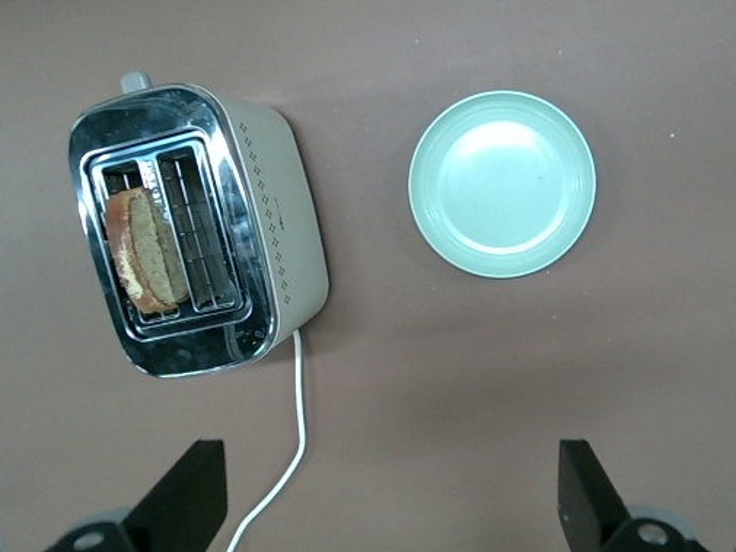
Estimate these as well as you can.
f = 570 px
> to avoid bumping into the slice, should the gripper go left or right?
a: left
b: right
b
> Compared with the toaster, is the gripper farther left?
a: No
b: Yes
a
